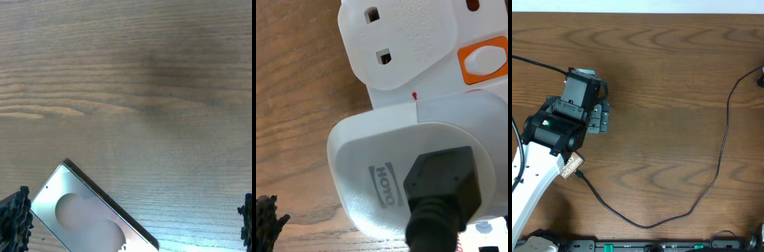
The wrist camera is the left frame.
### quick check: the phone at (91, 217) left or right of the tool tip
Left

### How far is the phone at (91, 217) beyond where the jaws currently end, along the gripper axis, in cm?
13.1 centimetres

